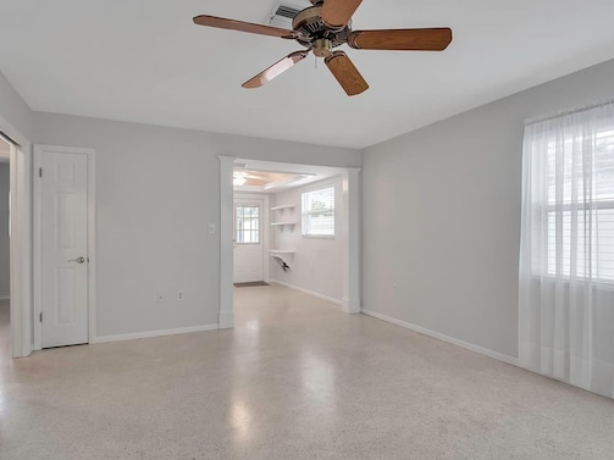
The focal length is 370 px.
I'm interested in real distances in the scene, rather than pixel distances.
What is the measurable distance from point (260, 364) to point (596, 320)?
277cm

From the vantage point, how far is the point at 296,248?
8.03 metres

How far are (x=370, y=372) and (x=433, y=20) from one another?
8.85 ft

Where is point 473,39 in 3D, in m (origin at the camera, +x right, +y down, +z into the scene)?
(1.10, -1.26, 2.46)

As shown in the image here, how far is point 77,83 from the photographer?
3212 mm

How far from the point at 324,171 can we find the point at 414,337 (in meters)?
2.83

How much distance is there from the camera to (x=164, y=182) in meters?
4.45

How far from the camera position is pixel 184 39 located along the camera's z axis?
98.0 inches

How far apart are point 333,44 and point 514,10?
110 centimetres

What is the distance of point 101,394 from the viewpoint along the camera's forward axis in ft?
9.19

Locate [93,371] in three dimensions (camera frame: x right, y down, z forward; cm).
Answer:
(-187, 124, 328)

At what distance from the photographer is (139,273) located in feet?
14.2

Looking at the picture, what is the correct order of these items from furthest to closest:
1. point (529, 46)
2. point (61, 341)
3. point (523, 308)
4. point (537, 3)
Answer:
point (61, 341)
point (523, 308)
point (529, 46)
point (537, 3)

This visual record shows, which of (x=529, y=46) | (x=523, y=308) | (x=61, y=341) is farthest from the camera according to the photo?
(x=61, y=341)

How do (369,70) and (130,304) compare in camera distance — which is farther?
(130,304)

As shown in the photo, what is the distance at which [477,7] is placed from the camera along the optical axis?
213cm

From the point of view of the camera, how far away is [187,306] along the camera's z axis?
15.0ft

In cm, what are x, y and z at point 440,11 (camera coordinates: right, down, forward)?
(78, -127, 217)

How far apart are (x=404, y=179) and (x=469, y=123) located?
111 cm

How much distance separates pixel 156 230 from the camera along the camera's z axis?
4412mm

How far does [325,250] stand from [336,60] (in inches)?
196
